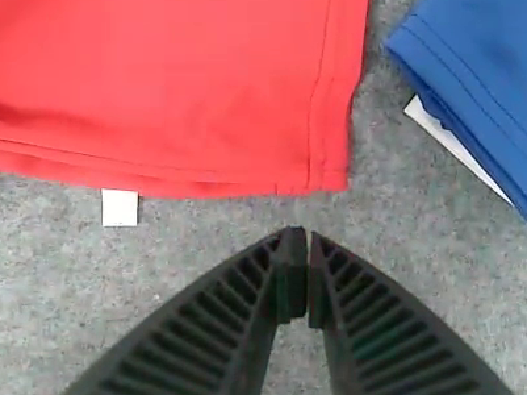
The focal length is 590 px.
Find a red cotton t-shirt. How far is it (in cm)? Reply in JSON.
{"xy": [141, 11], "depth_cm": 25.0}
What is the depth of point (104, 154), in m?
0.249
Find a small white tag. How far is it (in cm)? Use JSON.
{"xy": [120, 204], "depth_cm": 25.1}
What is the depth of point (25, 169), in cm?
24.6
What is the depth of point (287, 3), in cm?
25.6
